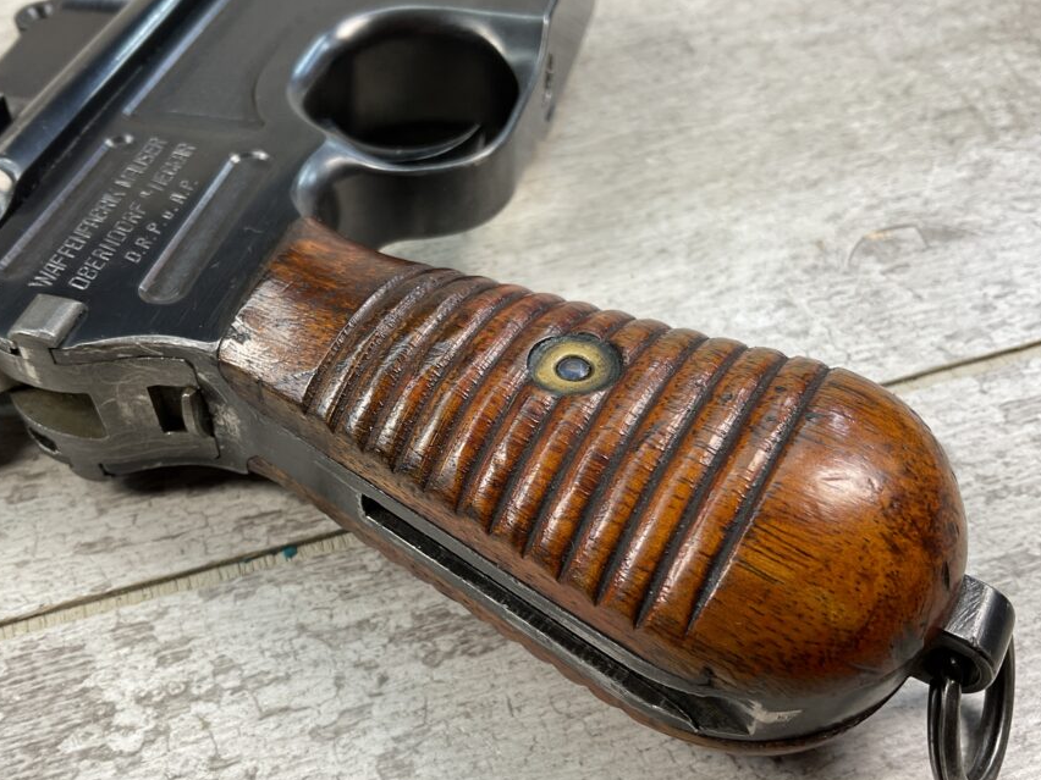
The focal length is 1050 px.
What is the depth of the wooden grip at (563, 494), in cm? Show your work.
Endpoints: (220, 364), (965, 572)
Actual size ≈ 9.6 cm
Apparent size = √((965 - 220)² + (572 - 364)²) = 773 px
Distance from the camera = focal length · actual size / apparent size = 1050 · 9.6 / 773 = 13.0 cm
